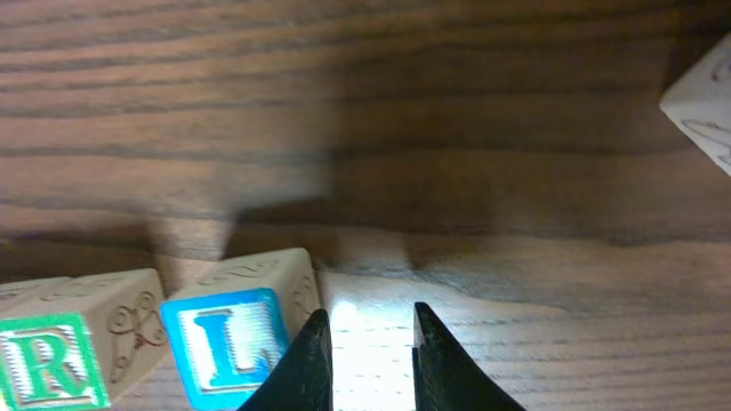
the spot at pixel x=709, y=391 range from camera - 109 mm
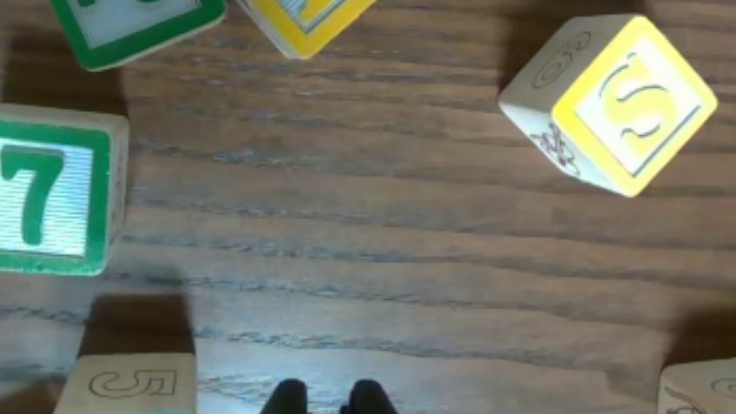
the spot at pixel x=455, y=183 range from camera - 180 mm
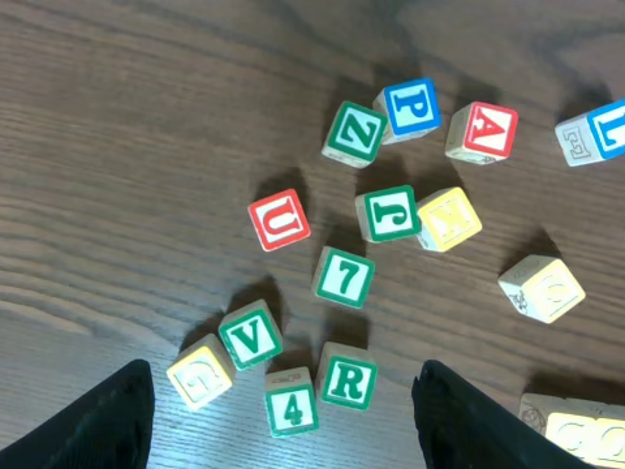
the spot at pixel x=216, y=293 range from camera - 280 mm
